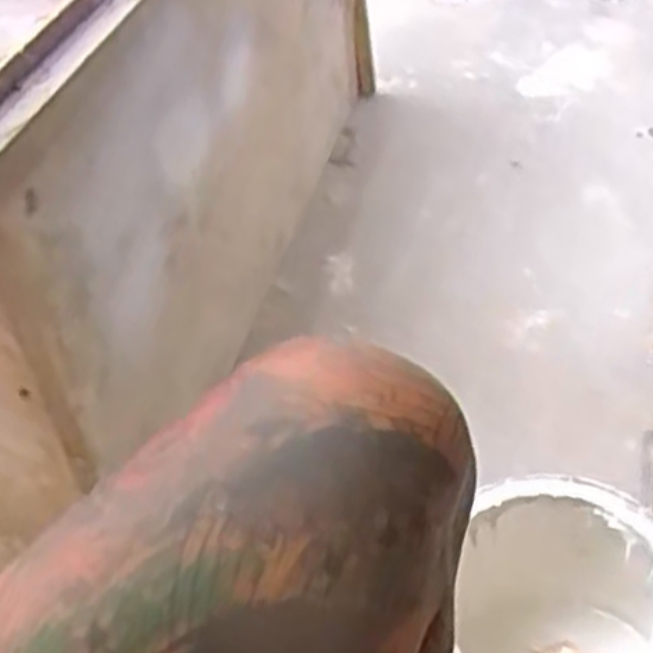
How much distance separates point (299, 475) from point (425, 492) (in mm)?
53

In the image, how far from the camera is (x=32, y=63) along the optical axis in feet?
2.132

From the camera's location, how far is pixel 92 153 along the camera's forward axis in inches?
28.01

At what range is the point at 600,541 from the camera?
687mm

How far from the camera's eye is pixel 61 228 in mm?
668

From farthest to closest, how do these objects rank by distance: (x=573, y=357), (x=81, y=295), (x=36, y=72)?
(x=573, y=357), (x=81, y=295), (x=36, y=72)

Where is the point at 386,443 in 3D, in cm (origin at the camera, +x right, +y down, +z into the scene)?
(2.5, 4.7, 41.2)

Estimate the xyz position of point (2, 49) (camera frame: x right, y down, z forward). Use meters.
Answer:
(-0.206, -0.177, 0.652)

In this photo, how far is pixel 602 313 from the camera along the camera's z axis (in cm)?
101.3

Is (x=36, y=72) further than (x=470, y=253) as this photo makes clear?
No

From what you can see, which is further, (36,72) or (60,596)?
(36,72)

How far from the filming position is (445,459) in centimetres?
42.3

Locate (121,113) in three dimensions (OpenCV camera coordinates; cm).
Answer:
(-15.5, -16.2, 77.3)

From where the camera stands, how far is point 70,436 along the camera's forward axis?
0.704 meters

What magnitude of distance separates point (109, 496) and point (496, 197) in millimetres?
988

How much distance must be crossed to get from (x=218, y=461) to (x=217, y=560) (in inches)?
1.51

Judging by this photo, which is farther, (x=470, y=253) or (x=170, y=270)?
(x=470, y=253)

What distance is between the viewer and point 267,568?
390 millimetres

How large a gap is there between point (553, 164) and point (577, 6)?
1.511 feet

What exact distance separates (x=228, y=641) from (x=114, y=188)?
1.426 ft

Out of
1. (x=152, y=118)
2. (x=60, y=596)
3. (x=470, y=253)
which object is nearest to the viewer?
(x=60, y=596)

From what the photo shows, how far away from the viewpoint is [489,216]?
1.302m

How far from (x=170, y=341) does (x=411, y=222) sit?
0.437 m
